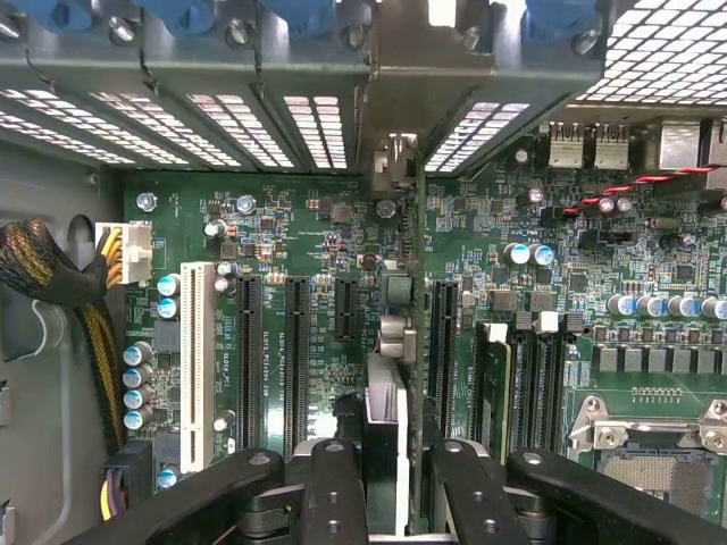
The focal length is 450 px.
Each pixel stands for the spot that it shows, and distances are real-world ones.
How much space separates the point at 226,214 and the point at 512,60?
13.8 centimetres

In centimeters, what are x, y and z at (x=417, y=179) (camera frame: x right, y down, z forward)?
(1.6, -2.8, 13.0)

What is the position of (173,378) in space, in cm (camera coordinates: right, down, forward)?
(-8.1, 4.3, 19.2)

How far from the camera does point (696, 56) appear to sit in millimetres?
115

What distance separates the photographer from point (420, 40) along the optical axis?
0.258 ft

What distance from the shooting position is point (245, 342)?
189 mm

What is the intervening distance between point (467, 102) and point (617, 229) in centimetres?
12.9

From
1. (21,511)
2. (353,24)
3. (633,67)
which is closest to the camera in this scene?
(353,24)

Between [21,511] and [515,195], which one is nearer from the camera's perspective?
[21,511]

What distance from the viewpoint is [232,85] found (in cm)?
8.8

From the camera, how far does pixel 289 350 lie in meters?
0.191

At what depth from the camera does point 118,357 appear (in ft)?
0.606

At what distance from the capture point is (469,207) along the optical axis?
18.9 centimetres

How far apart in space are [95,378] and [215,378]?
0.155 feet

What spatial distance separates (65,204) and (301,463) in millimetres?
129

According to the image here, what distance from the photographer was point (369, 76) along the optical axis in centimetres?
8.5

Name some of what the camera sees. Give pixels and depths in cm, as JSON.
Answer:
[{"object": "gpu", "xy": [385, 432], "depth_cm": 11.7}]

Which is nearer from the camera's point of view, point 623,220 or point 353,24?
point 353,24
